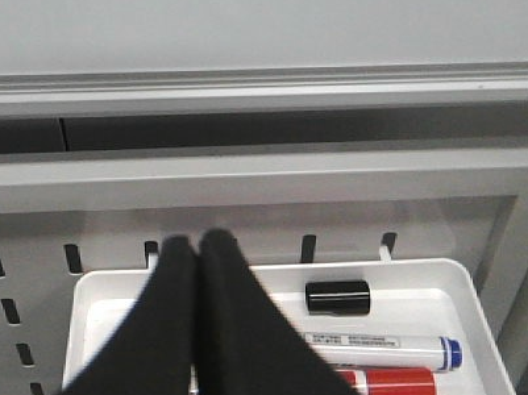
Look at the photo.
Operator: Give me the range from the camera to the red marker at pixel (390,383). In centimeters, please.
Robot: 29.0 centimeters or so.
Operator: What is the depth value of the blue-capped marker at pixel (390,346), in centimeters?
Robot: Estimated at 30.5 centimeters.
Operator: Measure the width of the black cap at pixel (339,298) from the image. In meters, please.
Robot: About 0.017 meters across.
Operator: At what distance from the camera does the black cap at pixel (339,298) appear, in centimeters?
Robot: Approximately 33.0 centimeters.
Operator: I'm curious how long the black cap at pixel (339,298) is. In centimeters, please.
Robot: I make the black cap at pixel (339,298) about 3.2 centimeters.
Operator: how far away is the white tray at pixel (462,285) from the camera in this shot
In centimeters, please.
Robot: About 32.3 centimeters from the camera.
